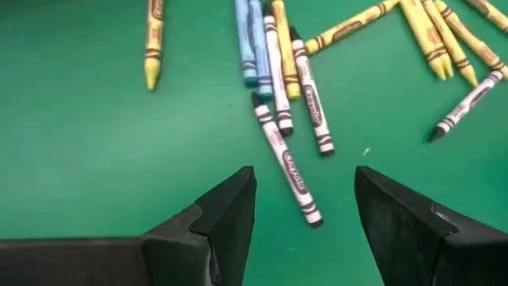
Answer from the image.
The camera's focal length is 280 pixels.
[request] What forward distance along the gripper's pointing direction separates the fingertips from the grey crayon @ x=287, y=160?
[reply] Approx. 6 centimeters.
